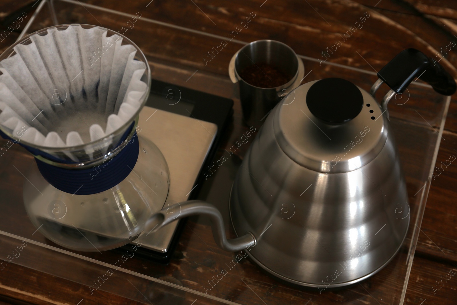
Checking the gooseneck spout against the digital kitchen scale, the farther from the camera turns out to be the digital kitchen scale.
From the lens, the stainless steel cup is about 61.7 cm away.
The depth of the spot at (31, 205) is 58.1 cm.
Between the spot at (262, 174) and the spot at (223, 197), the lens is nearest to the spot at (262, 174).
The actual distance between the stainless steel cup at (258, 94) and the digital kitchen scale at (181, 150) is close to 9.0 cm.
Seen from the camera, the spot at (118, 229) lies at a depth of 57.0 cm.
